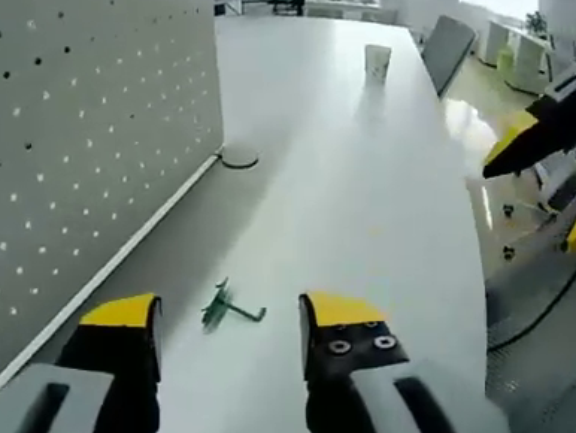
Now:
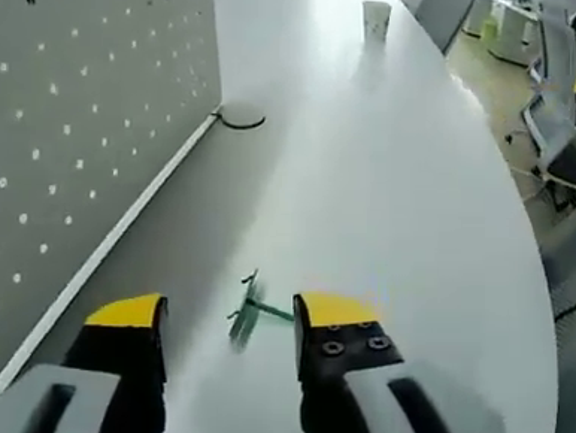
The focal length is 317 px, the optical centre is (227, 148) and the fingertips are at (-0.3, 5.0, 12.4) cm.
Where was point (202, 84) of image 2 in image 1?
[205, 130]
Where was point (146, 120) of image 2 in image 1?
[157, 162]
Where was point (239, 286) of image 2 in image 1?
[218, 300]
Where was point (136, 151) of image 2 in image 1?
[148, 186]
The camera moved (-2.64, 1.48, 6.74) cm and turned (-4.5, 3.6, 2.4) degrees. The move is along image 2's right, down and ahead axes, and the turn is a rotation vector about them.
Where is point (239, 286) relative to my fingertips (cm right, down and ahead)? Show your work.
In image 1: (218, 300)
Lens distortion: large, but it has little effect on this depth
With the camera's turn undone = (218, 300) rotated by (4.5, -3.6, -2.4) degrees = (204, 271)
Disparity in x = 204 - 239 = -35 px
Pixels from centre = 204 - 227 = -23 px
Depth = (focal length * move right - pixels from centre * move ahead) / disparity = (317 * (-2.64) - (-23) * 6.74) / (-35) = (-836.88 - (-155.02)) / (-35) = -681.86 / (-35) = 19.5 cm
Right of the camera ≈ 0.8 cm
Down from the camera ≈ 9.1 cm
From the fingertips = (right, down, depth) - fingertips = (0.8, 9.1, 19.5) - (-0.3, 5.0, 12.4) = (1.1, 4.1, 7.1) cm
Between the fingers? no
